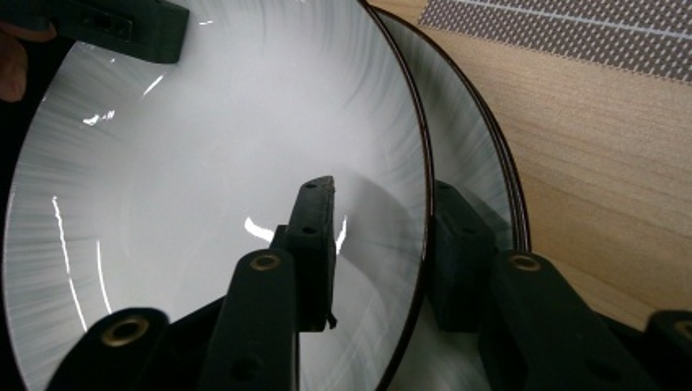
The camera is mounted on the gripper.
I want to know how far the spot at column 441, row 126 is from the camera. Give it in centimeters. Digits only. 10.2
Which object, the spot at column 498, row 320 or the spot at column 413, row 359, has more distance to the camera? spot at column 413, row 359
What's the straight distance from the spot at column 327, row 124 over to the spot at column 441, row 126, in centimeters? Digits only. 4.7
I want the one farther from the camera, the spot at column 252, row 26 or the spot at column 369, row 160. spot at column 252, row 26
